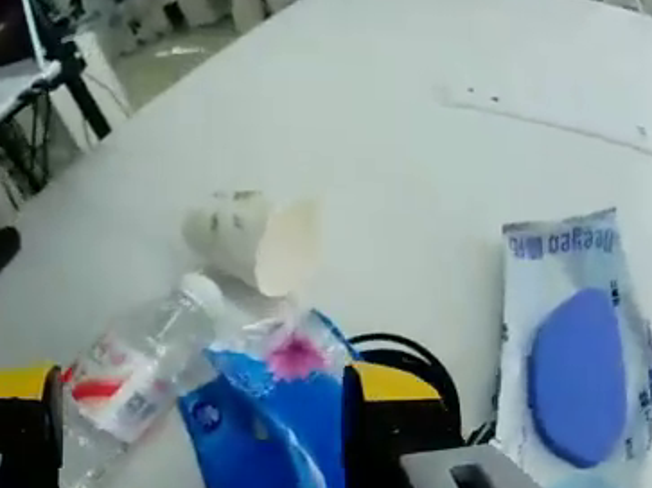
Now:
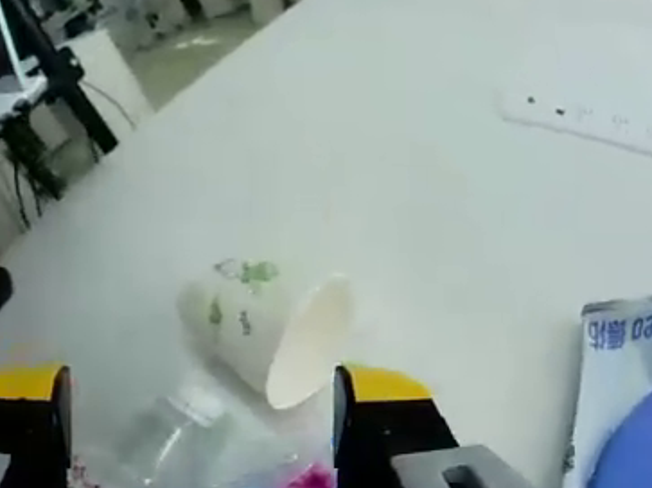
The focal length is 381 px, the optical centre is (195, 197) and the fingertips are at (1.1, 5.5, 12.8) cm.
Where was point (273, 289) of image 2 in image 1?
[258, 202]
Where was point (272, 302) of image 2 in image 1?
[257, 210]
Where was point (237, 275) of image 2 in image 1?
[230, 197]
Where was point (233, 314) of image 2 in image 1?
[227, 220]
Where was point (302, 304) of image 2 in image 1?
[280, 206]
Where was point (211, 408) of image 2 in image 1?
[211, 294]
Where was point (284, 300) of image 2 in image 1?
[266, 205]
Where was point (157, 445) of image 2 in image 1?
[169, 320]
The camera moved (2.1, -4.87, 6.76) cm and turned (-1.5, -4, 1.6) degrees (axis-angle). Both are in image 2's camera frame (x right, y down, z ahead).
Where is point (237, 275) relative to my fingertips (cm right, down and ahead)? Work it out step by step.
Same point in image 1: (230, 197)
Lens distortion: small
Corrected for the turn = (230, 197) rotated by (1.5, 4, -1.6) degrees = (257, 186)
Disparity in y = 186 − 275 = -89 px
Pixels from centre = 186 − 197 = -11 px
Depth = (focal length × move down − pixels from centre × move ahead) / disparity = (381 × (-4.87) − (-11) × 6.76) / (-89) = (-1855.47 − (-74.36)) / (-89) = -1781.11 / (-89) = 20.0 cm
Right of the camera = (x − centre x) × depth / focal length = (237 − 195) × 20.0 / 381 = 2.2 cm
Down from the camera = (y − centre y) × depth / focal length = (275 − 197) × 20.0 / 381 = 4.1 cm
From the fingertips = (right, down, depth) − fingertips = (2.2, 4.1, 20.0) − (1.1, 5.5, 12.8) = (1.1, -1.4, 7.2) cm
Between the fingers? no
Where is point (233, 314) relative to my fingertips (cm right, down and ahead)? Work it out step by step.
Same point in image 1: (227, 220)
Lens distortion: small
Corrected for the turn = (227, 220) rotated by (1.5, 4, -1.6) degrees = (254, 209)
Disparity in y = 209 − 314 = -105 px
Pixels from centre = 209 − 197 = 12 px
Depth = (focal length × move down − pixels from centre × move ahead) / disparity = (381 × (-4.87) − 12 × 6.76) / (-105) = (-1855.47 − 81.12) / (-105) = -1936.59 / (-105) = 18.4 cm
Right of the camera ≈ 1.9 cm
Down from the camera ≈ 5.9 cm
From the fingertips = (right, down, depth) − fingertips = (1.9, 5.9, 18.4) − (1.1, 5.5, 12.8) = (0.8, 0.4, 5.6) cm
Between the fingers? no
